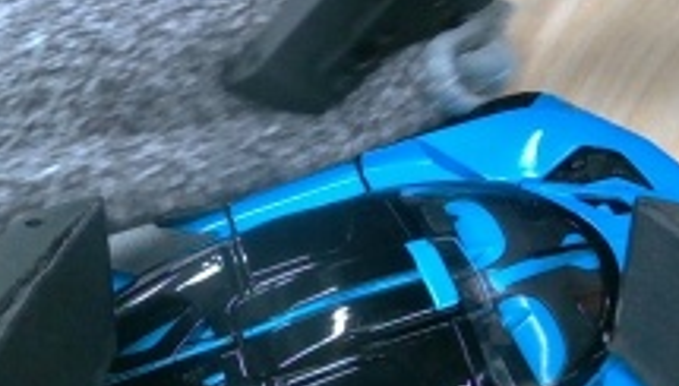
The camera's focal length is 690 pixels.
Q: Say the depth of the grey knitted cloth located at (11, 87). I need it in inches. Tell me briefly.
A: The range from the camera to the grey knitted cloth located at (11, 87) is 4.5 inches.
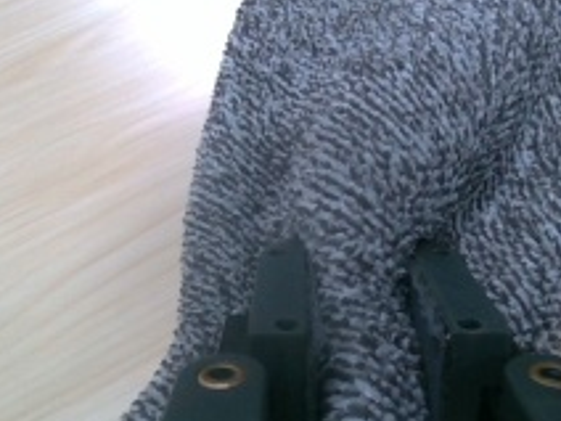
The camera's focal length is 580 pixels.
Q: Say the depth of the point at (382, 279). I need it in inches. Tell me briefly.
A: The range from the camera to the point at (382, 279) is 3.5 inches.
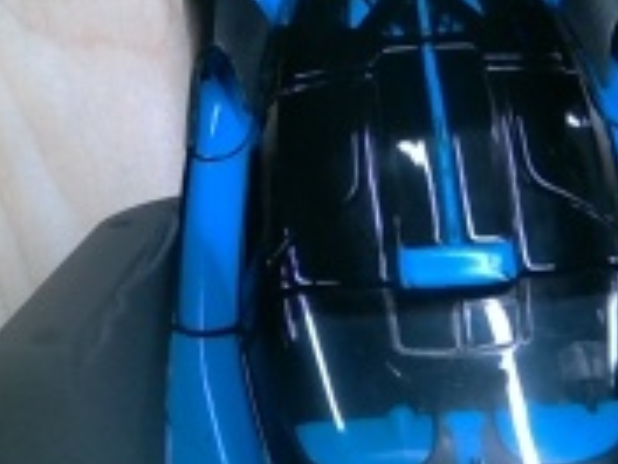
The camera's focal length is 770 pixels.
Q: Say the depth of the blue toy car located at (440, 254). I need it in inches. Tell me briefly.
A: The range from the camera to the blue toy car located at (440, 254) is 3.1 inches.
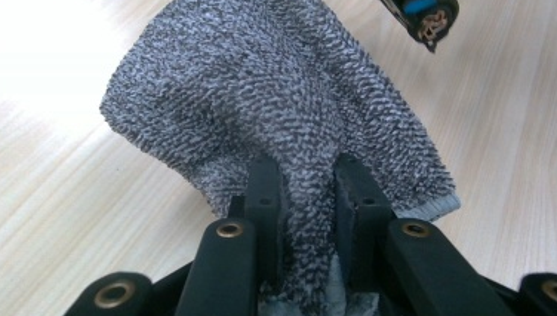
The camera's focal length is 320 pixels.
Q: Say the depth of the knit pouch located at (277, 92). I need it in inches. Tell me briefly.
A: The range from the camera to the knit pouch located at (277, 92) is 3.5 inches.
